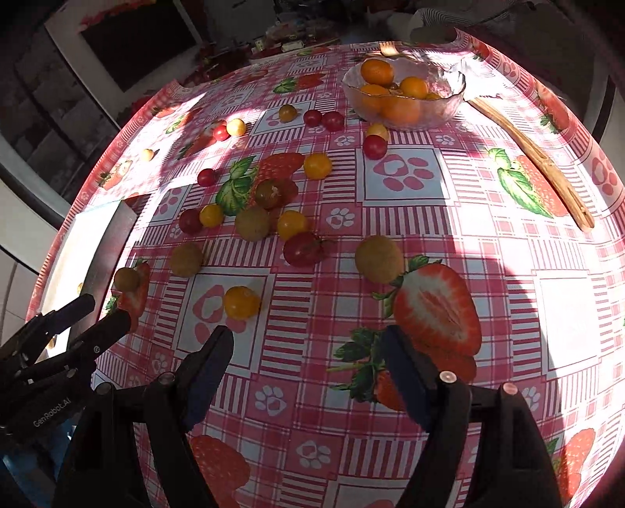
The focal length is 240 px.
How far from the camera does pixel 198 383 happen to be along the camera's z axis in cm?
7.2

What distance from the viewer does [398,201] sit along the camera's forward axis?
15.6cm

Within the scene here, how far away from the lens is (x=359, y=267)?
0.421 ft

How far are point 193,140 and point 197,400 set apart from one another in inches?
14.07

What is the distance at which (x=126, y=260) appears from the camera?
215mm

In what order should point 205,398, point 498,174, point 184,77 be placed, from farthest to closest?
point 184,77, point 498,174, point 205,398

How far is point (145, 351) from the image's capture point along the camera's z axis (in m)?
0.158

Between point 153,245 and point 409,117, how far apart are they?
269mm

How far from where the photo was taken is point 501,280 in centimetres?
11.1

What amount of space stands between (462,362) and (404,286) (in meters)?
0.056

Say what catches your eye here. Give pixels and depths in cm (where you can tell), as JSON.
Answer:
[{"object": "long wooden stick", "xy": [535, 156]}, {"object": "red tomato", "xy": [303, 249], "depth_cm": 13.8}, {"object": "yellow tomato", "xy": [241, 302], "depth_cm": 13.5}]

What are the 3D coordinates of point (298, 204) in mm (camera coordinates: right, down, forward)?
(-6, -46, 177)

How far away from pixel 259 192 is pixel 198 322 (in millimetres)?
105

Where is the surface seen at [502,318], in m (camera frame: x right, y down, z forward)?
(0.114, 0.030, 0.103)

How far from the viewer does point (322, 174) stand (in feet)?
0.571

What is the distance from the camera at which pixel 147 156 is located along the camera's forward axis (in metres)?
0.317

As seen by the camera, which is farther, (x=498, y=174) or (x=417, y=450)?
(x=498, y=174)

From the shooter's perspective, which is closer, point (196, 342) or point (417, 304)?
point (417, 304)
